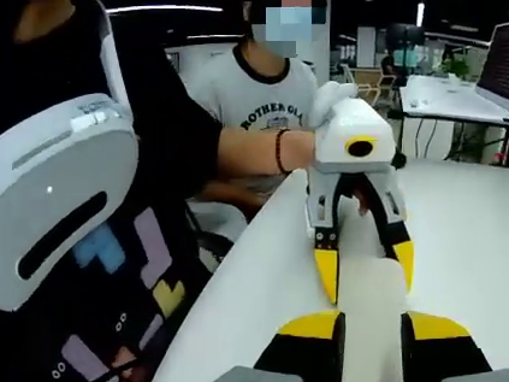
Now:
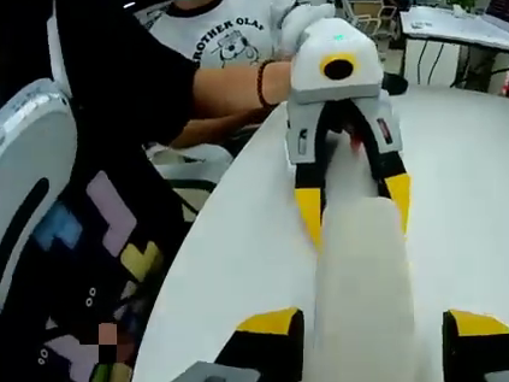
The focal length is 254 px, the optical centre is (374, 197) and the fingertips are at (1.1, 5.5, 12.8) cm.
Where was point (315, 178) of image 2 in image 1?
[332, 242]
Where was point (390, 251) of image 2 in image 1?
[397, 306]
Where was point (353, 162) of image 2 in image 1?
[362, 229]
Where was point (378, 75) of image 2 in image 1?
[390, 154]
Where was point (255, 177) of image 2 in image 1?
[275, 237]
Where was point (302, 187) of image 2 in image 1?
[321, 248]
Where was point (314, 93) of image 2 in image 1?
[335, 166]
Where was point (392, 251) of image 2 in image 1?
[399, 306]
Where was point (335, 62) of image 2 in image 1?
[358, 142]
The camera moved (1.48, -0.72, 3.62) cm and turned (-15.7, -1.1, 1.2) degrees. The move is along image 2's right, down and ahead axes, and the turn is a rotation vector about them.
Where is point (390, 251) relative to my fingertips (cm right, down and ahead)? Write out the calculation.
Match in image 1: (397, 306)
Lens distortion: too large to triangulate
Estimated depth: about 15.1 cm
Right of the camera = (x - centre x) * depth / focal length = (390 - 374) * 15.1 / 254 = 1.0 cm
Down from the camera = (y - centre y) * depth / focal length = (251 - 197) * 15.1 / 254 = 3.2 cm
Offset = (right, down, depth) - fingertips = (1.0, 3.2, 15.1) - (1.1, 5.5, 12.8) = (-0.1, -2.3, 2.3) cm
Between the fingers? no
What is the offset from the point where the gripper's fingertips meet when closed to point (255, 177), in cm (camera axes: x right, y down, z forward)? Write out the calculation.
Match in image 1: (275, 237)
Lens distortion: too large to triangulate
Estimated depth: about 25.2 cm
Right of the camera: about -12.9 cm
Down from the camera: about -2.2 cm
Offset = (right, down, depth) - fingertips = (-12.9, -2.2, 25.2) - (1.1, 5.5, 12.8) = (-14.0, -7.7, 12.4) cm
Between the fingers? no
